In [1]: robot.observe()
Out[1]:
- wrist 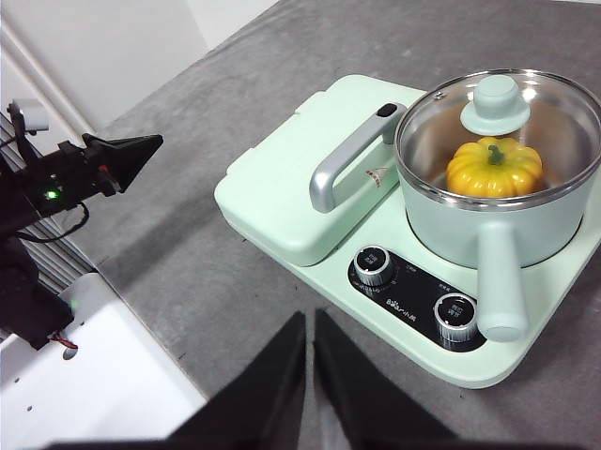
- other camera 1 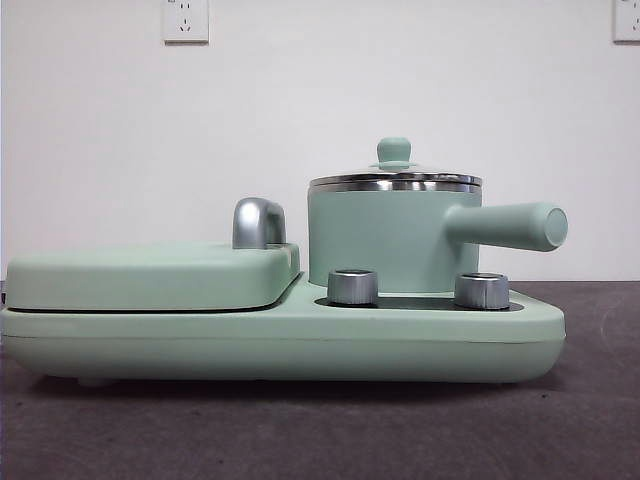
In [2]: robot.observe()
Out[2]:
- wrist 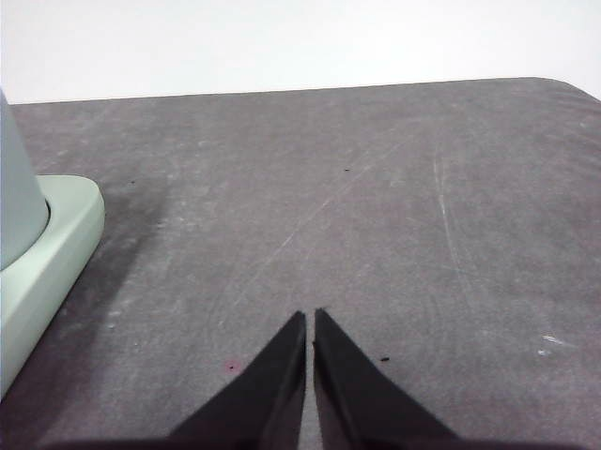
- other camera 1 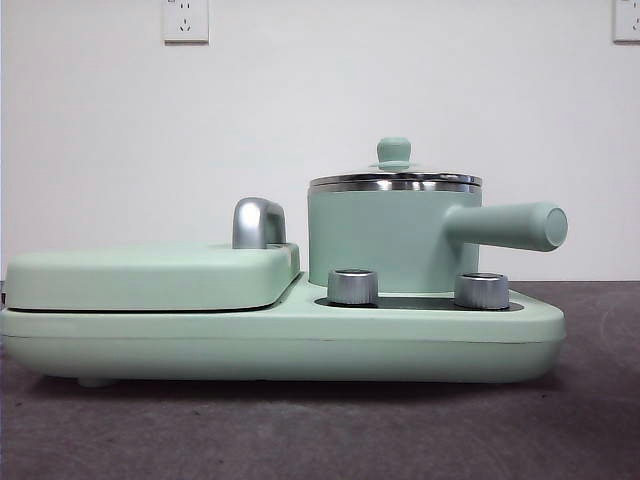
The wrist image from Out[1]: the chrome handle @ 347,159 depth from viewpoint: 41 cm
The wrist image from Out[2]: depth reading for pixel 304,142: 51 cm
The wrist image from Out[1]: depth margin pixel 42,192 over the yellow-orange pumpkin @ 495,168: 6 cm
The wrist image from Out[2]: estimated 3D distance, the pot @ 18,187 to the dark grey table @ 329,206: 24 cm
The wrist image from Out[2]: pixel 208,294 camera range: 30 cm
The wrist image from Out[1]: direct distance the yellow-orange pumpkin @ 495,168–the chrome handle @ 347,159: 13 cm
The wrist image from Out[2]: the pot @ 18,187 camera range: 25 cm
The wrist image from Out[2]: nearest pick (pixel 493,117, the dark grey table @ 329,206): the dark grey table @ 329,206
